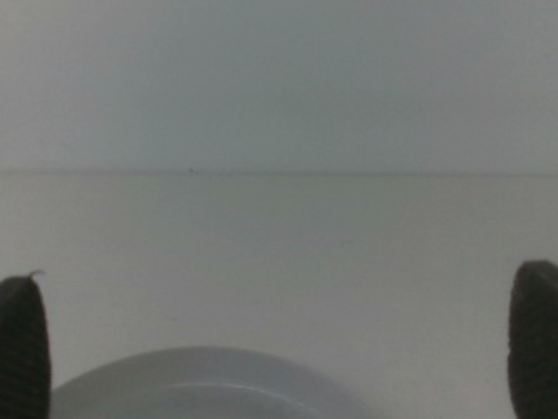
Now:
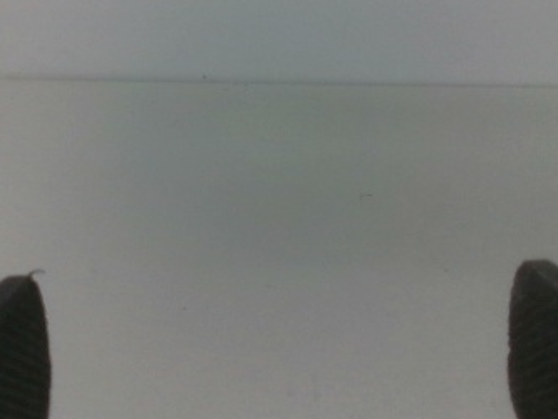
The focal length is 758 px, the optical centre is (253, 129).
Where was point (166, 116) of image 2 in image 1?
[155, 194]
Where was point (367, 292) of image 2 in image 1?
[352, 308]
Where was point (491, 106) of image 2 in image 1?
[459, 186]
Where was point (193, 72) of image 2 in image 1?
[180, 162]
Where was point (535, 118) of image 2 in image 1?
[500, 193]
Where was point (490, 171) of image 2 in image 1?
[462, 227]
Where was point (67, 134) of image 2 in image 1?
[60, 208]
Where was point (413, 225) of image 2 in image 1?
[393, 262]
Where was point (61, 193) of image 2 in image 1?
[51, 245]
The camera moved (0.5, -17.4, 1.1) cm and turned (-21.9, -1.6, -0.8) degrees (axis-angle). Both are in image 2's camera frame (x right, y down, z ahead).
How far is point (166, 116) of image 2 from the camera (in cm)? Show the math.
Match in image 1: (155, 194)
Lens distortion: small
Without the rotation = (155, 194) rotated by (21.9, 1.6, 0.8) degrees = (174, -104)
Disparity in y = -104 − 116 = -220 px
Pixels from centre = -104 − 129 = -233 px
Depth = (focal length × move down − pixels from centre × move ahead) / disparity = (758 × (-17.4) − (-233) × 1.1) / (-220) = (-13189.2 − (-256.3)) / (-220) = -12932.9 / (-220) = 58.8 cm
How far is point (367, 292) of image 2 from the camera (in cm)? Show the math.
Match in image 1: (352, 308)
Lens distortion: small
Without the rotation = (352, 308) rotated by (21.9, 1.6, 0.8) degrees = (372, 16)
Disparity in y = 16 − 292 = -276 px
Pixels from centre = 16 − 129 = -113 px
Depth = (focal length × move down − pixels from centre × move ahead) / disparity = (758 × (-17.4) − (-113) × 1.1) / (-276) = (-13189.2 − (-124.3)) / (-276) = -13064.9 / (-276) = 47.3 cm
